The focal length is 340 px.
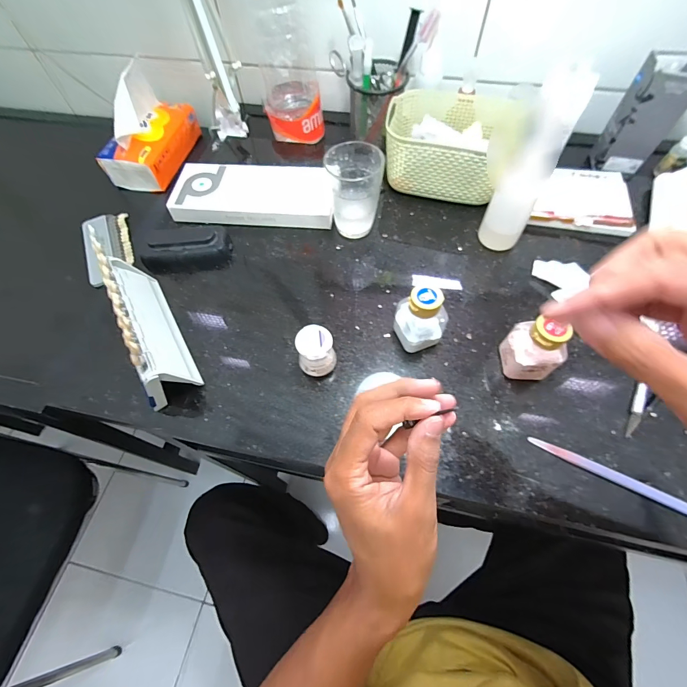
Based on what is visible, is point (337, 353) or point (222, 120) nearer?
point (337, 353)

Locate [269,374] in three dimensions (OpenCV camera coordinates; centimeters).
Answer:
(-7.8, 3.3, 36.0)

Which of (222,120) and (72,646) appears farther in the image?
(72,646)

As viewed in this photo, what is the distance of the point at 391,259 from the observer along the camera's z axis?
0.431 m

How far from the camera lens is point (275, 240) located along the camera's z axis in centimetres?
45.2

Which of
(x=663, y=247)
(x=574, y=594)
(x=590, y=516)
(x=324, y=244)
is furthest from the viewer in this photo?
(x=574, y=594)

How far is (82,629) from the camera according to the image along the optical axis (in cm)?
91.4

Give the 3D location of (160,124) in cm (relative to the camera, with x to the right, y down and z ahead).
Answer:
(-31.7, -38.1, 59.4)

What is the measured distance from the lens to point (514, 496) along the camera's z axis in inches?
11.72

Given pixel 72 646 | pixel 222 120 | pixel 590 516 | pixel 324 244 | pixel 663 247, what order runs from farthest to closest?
pixel 72 646, pixel 222 120, pixel 324 244, pixel 590 516, pixel 663 247

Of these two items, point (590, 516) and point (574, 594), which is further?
point (574, 594)

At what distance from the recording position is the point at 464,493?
30.1cm

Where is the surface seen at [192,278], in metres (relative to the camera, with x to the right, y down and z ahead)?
(-0.187, -0.081, 0.425)

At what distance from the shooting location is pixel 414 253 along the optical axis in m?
0.435

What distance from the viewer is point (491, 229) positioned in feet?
1.361

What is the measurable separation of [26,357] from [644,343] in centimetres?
65.3

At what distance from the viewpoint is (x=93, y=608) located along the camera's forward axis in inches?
36.70

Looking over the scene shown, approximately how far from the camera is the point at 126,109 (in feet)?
1.752

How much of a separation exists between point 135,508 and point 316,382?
1.140 meters

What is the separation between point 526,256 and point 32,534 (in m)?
0.884

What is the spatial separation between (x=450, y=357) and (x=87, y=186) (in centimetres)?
121.8

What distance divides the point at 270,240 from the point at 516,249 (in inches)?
12.50

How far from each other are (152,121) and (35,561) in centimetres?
76.3
